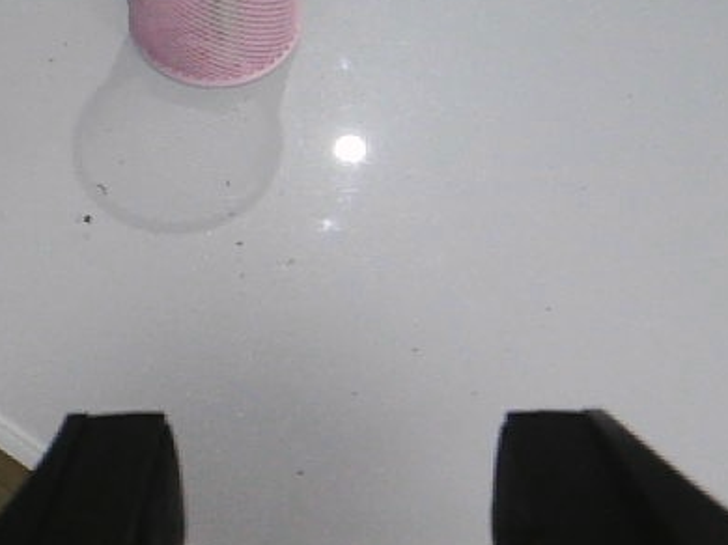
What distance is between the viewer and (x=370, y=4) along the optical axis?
451 millimetres

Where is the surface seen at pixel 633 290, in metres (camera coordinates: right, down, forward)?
(0.114, 0.007, 0.399)

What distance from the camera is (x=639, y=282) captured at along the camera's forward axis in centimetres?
40.1

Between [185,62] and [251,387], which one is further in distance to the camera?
[185,62]

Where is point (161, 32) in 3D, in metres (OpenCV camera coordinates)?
(-0.088, -0.104, 0.392)

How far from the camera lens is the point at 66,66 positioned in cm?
41.6

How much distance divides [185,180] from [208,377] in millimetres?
91

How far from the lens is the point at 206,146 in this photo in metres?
0.41

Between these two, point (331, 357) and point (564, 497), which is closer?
point (564, 497)

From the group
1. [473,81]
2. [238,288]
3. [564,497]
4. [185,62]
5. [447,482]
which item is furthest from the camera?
[473,81]

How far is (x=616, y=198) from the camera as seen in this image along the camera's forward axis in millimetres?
418

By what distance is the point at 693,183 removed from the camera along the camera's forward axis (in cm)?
42.6

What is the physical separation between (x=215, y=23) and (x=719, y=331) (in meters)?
0.25

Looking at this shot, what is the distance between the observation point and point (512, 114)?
0.43 m

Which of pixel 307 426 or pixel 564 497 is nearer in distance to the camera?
pixel 564 497

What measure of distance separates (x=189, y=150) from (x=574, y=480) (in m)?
0.33

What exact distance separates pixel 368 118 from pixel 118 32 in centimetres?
12.6

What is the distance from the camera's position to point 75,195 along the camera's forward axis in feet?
1.28

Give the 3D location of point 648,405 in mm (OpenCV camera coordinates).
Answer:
(113, 53, 378)

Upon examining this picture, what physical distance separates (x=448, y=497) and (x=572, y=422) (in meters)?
0.25

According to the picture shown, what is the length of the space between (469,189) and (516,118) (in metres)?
0.05

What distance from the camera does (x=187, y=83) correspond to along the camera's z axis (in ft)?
1.37

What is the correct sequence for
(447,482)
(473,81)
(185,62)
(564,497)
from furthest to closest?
(473,81) → (185,62) → (447,482) → (564,497)
